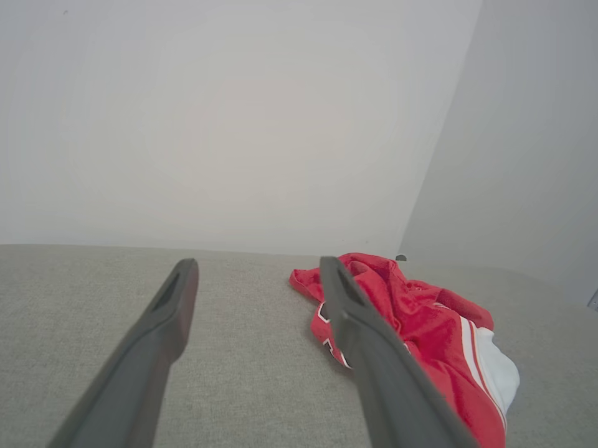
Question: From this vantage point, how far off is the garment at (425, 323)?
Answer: It's about 30.4cm away.

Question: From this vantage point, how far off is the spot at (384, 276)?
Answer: It's about 35.1cm away.

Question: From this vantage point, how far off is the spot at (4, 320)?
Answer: It's about 26.6cm away.

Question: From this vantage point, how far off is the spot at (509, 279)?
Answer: It's about 61.1cm away.

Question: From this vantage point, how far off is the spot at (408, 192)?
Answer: It's about 77.6cm away.

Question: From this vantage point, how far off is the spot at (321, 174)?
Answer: It's about 68.9cm away.

